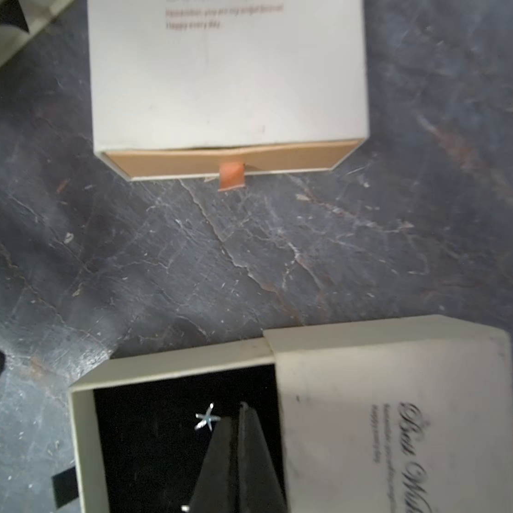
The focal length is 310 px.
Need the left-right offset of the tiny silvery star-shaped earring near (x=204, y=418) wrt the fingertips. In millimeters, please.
Left by 12 mm
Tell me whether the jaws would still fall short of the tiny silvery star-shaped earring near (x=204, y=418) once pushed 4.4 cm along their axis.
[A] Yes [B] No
[B]
